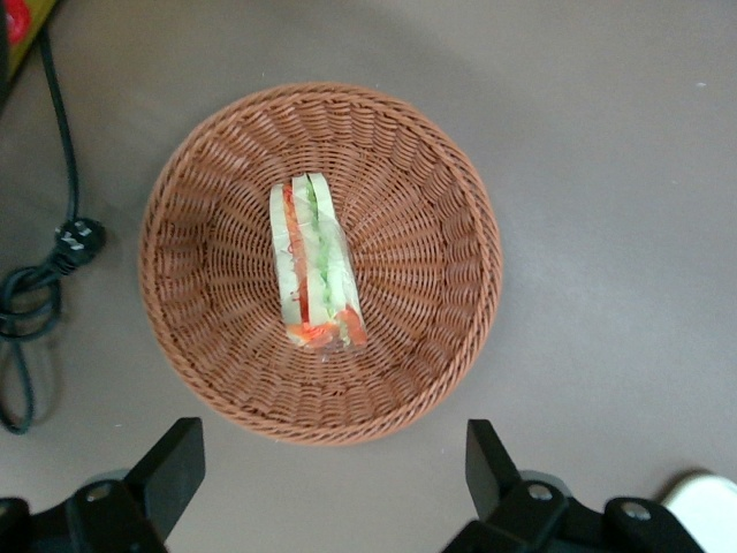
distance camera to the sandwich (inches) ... 12
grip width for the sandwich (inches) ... 2
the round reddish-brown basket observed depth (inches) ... 14
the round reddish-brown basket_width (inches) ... 12
